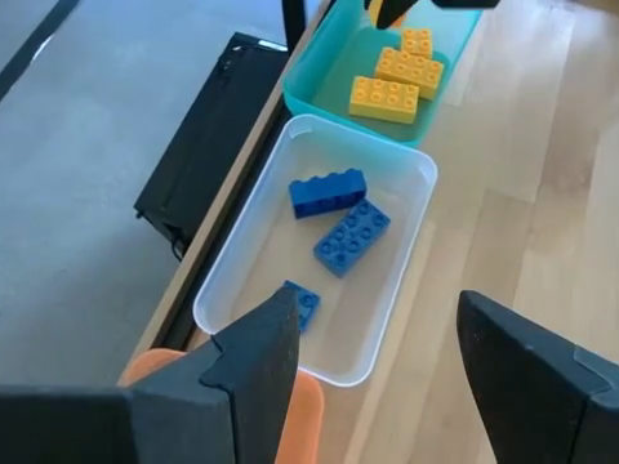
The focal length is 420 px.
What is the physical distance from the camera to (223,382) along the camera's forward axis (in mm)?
61

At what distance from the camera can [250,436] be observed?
6.8 cm

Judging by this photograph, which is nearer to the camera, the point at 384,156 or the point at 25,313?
the point at 384,156

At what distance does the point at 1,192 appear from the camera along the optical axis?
4.398ft

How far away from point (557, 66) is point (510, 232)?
8.54 inches

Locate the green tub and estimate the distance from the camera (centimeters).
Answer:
(329, 67), 43.9 centimeters

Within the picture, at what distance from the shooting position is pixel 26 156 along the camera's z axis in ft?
4.559

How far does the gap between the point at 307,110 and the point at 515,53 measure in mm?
267

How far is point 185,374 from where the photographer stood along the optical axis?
6.4cm

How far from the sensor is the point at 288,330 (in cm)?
8.8

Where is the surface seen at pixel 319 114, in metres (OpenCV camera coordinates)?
(0.009, -0.098, 0.348)

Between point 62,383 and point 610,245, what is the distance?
1.240 metres

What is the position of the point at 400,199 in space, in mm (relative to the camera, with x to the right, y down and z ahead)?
(85, -30, 382)

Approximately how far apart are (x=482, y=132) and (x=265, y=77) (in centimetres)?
59.2

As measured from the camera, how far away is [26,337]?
3.821 ft

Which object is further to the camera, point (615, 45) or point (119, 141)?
point (119, 141)

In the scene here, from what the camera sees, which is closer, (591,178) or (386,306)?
(386,306)

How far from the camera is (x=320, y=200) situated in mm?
361
